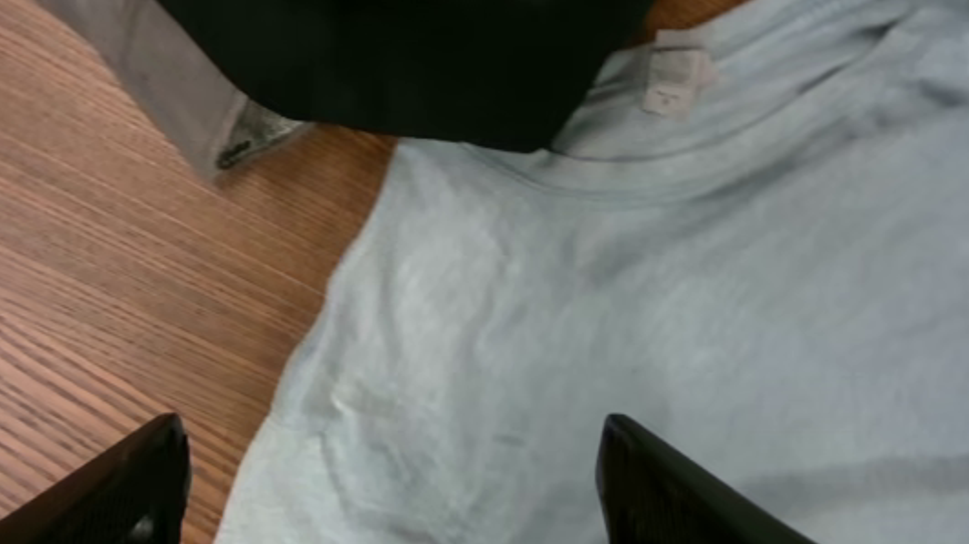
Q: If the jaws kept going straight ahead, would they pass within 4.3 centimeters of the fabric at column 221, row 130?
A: no
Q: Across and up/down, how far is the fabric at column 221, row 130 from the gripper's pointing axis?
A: left 4.7 centimeters, up 2.8 centimeters
